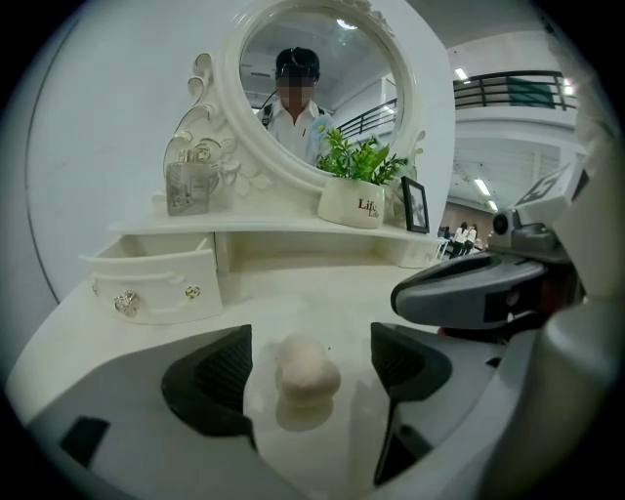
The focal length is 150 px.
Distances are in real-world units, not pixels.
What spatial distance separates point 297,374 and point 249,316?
84 mm

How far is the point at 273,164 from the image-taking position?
25.2 centimetres

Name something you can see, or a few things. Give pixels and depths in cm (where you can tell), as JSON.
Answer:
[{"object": "oval mirror", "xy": [317, 84]}, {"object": "beige makeup sponge", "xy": [307, 369], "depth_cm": 10.4}, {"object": "small drawer", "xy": [148, 284]}]

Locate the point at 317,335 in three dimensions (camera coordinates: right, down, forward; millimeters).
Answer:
(6, 91, 146)

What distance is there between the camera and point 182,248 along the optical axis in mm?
151

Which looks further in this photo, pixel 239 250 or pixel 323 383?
pixel 239 250

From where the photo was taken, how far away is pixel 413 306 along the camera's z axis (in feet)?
0.278

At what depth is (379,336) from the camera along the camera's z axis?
0.072 meters

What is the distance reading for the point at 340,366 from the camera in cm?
11.4

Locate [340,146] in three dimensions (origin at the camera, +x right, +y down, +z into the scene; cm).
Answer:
(3.9, -14.8, 18.2)

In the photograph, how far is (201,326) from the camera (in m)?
0.122

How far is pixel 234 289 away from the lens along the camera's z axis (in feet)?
0.621

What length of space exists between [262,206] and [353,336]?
0.277 meters

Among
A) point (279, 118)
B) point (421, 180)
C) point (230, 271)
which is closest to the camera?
point (230, 271)

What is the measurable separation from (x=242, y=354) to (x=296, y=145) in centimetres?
37.4

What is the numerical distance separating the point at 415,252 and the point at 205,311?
44.3cm

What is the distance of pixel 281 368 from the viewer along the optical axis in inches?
4.09

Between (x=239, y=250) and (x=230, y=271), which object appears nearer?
(x=230, y=271)
